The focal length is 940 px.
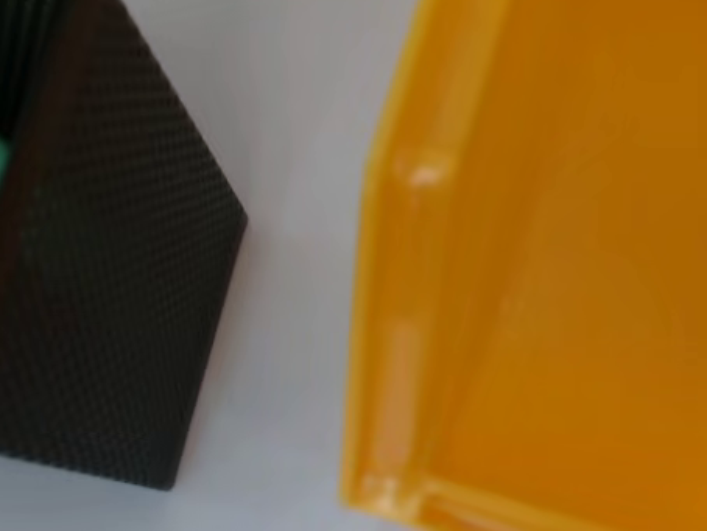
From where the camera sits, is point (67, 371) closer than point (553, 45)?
Yes

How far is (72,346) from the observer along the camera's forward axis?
156 millimetres

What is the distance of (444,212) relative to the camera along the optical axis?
116mm

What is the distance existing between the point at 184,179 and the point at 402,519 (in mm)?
81

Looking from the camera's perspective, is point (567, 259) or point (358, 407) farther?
point (567, 259)

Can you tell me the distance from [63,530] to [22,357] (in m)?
0.097

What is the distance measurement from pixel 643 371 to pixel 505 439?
0.036 meters

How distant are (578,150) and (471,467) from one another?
0.084 meters

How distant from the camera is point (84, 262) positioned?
0.509 feet

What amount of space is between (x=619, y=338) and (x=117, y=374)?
11.6 centimetres

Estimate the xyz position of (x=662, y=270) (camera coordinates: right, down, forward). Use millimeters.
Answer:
(74, 1, 226)

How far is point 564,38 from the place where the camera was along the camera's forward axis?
0.246 metres

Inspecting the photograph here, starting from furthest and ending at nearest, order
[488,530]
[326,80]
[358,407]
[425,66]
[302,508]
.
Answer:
[326,80], [302,508], [488,530], [358,407], [425,66]

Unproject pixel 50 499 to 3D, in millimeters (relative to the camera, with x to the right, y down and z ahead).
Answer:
(-72, 56, 224)

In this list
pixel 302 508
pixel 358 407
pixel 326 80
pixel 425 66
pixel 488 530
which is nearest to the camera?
pixel 425 66

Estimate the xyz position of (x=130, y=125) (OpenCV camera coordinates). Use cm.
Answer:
(-3.8, -2.4, 16.1)

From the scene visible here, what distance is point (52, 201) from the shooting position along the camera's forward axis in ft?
0.460

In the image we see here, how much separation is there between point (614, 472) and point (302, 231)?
9.5 cm

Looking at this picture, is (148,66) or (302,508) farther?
(302,508)

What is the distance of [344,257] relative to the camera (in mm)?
236

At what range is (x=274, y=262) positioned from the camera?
23.7 centimetres

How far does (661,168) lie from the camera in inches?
9.23

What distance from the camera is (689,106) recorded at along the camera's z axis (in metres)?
0.239
